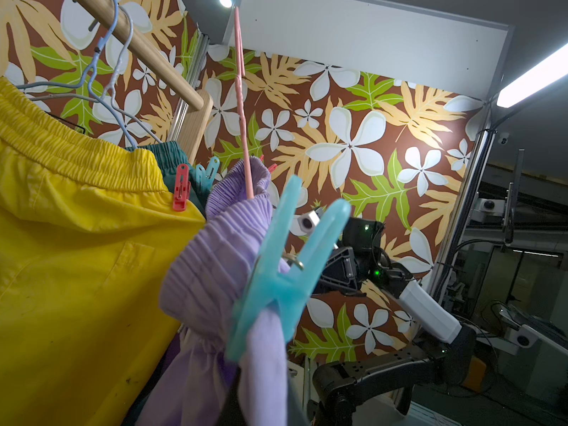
the point at column 44, row 268 z distance from camera (cm) = 21.6
the point at column 31, row 45 distance from lens (cm) = 42.3
straight-line distance the point at column 44, row 268 to the point at column 375, row 372 (cm) = 58.4
camera range to the point at column 375, row 372 (cm) = 52.1
sensor-to-point at column 44, row 360 distance (cm) = 18.4
